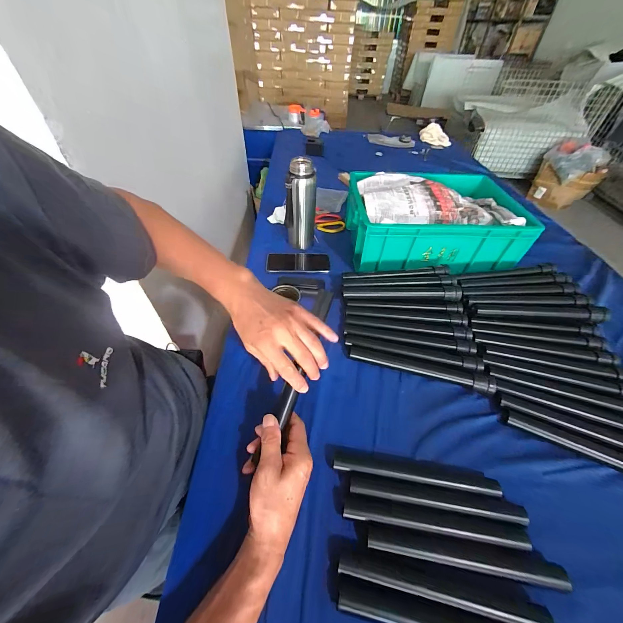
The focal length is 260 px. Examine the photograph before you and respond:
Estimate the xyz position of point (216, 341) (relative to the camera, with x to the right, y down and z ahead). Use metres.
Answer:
(-0.389, 0.120, 1.088)

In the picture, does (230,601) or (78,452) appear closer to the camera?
(78,452)

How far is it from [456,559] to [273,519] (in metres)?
0.216

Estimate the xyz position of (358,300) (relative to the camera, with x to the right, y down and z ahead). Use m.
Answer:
(0.102, -0.025, 0.576)

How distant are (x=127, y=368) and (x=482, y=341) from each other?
1.897 ft

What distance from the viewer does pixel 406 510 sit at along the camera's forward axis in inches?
13.07

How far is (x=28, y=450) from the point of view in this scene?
0.179 metres

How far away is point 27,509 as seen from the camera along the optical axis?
181mm

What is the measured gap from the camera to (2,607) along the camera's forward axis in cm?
16.2

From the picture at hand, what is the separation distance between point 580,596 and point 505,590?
8.5cm

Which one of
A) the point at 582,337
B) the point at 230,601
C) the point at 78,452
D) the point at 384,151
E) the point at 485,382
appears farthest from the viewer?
the point at 384,151

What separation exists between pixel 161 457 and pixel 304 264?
0.520 metres

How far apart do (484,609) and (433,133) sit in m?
1.771

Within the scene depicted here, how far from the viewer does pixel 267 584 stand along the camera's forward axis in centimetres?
25.7

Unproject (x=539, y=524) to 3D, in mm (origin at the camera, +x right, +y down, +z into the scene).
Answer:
(292, 272, 339)

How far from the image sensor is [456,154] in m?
1.307

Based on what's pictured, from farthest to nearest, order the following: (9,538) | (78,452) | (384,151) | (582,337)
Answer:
(384,151) → (582,337) → (78,452) → (9,538)

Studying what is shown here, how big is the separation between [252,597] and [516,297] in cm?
65.4

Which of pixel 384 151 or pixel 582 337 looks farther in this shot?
pixel 384 151

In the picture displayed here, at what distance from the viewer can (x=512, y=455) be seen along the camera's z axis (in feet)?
1.291

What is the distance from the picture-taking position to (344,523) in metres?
0.328

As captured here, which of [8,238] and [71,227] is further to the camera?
[71,227]

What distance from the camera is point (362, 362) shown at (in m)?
0.495
